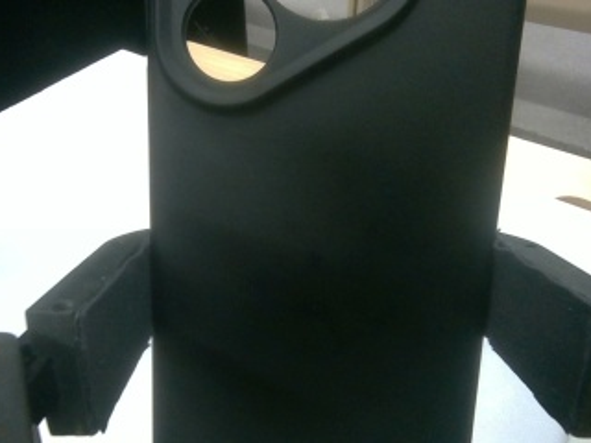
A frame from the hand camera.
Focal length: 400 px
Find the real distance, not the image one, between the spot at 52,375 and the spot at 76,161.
around 36.0 cm
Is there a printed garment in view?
no
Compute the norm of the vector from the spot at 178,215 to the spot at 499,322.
around 7.2 cm
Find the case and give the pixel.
324,185
